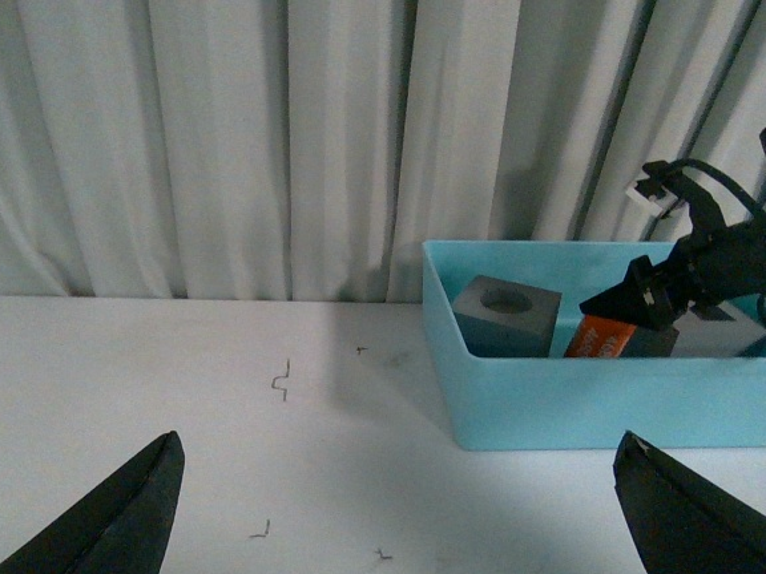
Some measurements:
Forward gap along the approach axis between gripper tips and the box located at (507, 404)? 10.3 inches
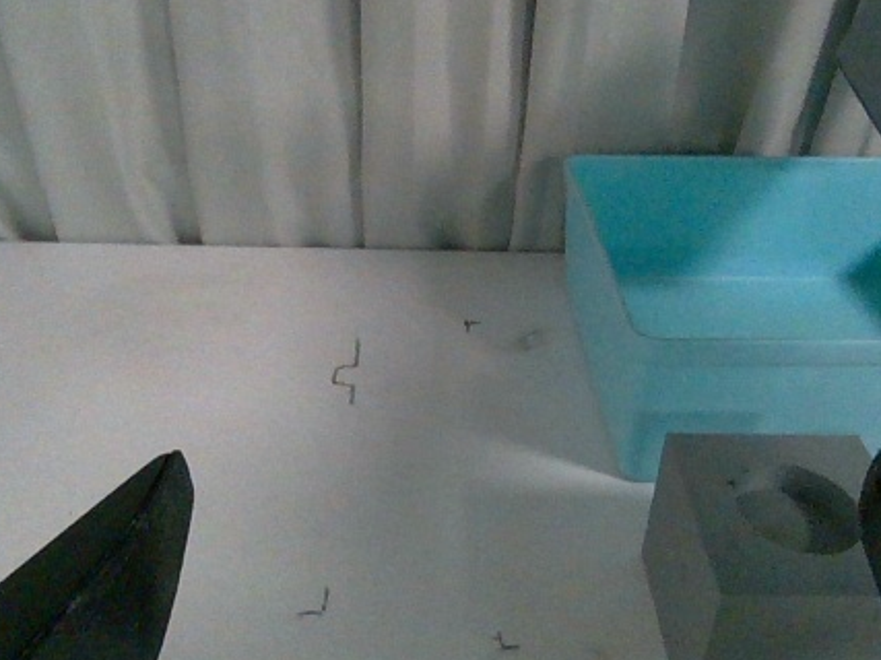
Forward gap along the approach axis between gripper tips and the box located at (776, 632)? 4.9 inches
